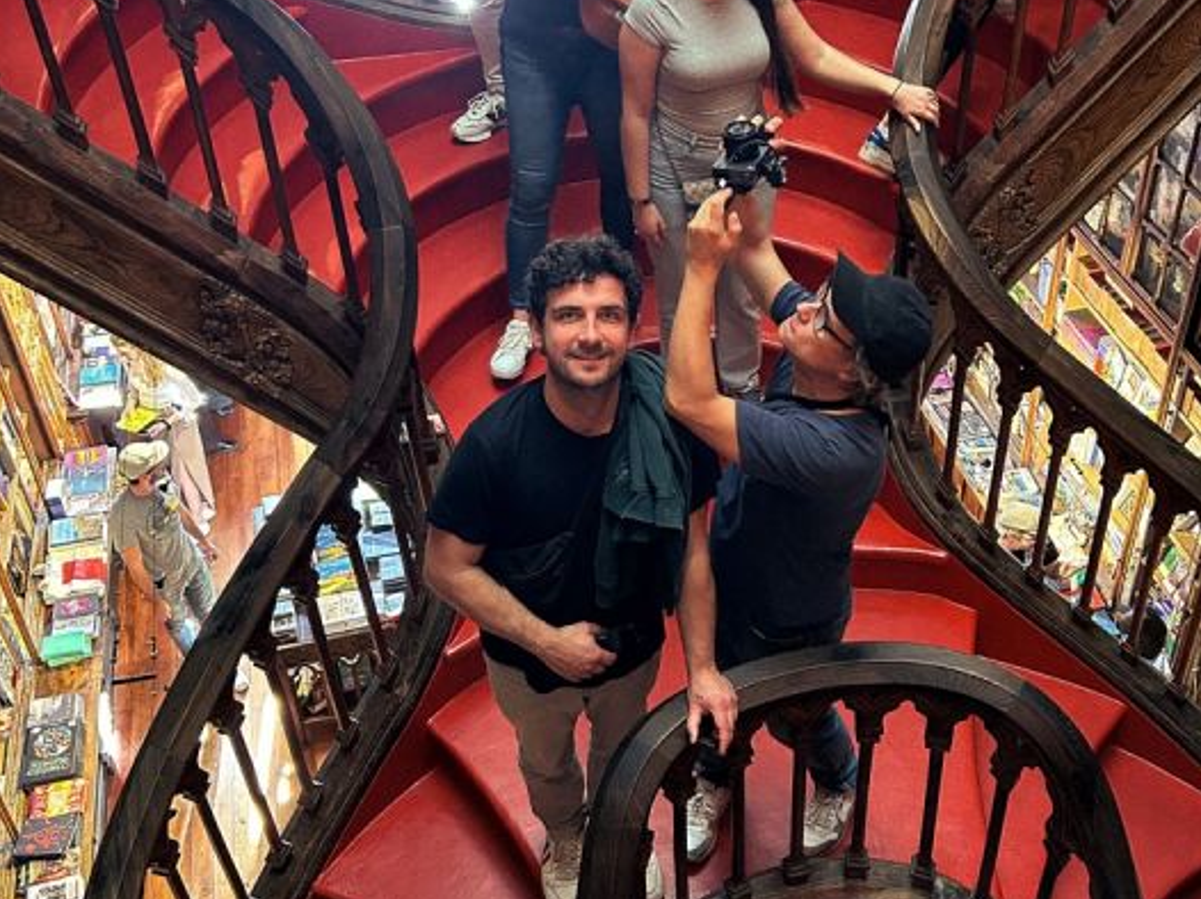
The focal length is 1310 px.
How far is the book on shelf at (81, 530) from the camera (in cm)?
771.5
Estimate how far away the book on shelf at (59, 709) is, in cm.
657.2
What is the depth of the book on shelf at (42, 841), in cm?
601.6
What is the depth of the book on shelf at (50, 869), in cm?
593.4
